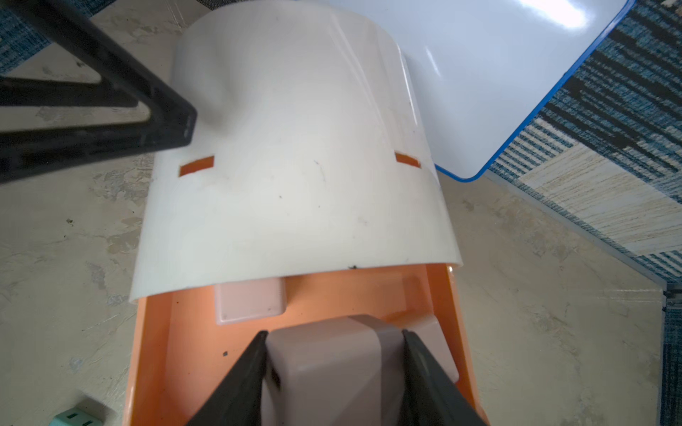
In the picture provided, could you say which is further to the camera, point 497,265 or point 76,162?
point 497,265

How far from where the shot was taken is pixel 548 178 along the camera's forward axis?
0.435 meters

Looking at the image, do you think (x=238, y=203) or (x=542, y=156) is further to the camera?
(x=542, y=156)

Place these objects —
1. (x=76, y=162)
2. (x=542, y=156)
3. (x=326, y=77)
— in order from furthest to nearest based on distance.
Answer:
(x=542, y=156)
(x=326, y=77)
(x=76, y=162)

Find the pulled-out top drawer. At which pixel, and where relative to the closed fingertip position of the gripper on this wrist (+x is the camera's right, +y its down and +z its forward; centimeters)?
[173,332], offset (-10.5, 2.1, 5.6)

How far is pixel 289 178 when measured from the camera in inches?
4.68

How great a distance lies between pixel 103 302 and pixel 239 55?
1.134 feet

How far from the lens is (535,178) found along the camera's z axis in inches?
17.65

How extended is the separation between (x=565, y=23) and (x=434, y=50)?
110 millimetres

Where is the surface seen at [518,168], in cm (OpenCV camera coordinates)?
(34.4, -7.5, 45.3)

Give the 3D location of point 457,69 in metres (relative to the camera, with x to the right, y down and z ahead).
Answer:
(0.133, -0.146, 0.263)

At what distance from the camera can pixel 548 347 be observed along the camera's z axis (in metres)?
0.371

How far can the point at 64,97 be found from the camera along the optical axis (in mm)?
116

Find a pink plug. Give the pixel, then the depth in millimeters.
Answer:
[324, 364], 79 millimeters

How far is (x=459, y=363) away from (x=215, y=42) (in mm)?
243

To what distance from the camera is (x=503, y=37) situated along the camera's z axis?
0.235 metres

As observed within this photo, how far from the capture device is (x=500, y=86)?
10.13 inches

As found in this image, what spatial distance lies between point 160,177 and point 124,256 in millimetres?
272

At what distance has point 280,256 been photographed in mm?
105
